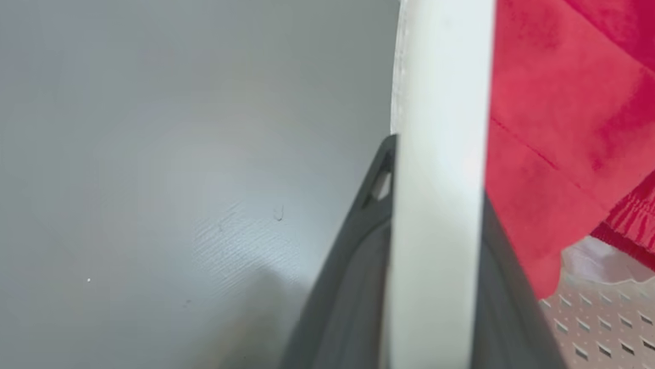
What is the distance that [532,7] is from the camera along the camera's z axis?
0.354 ft

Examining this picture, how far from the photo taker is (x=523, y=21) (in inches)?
4.30

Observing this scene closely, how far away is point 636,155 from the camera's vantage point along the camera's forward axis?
0.361ft

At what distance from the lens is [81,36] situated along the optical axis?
232 mm

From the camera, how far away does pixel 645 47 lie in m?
0.114

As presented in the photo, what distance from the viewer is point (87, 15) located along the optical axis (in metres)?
0.229

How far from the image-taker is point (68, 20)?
231 mm

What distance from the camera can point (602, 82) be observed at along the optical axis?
10.7 centimetres
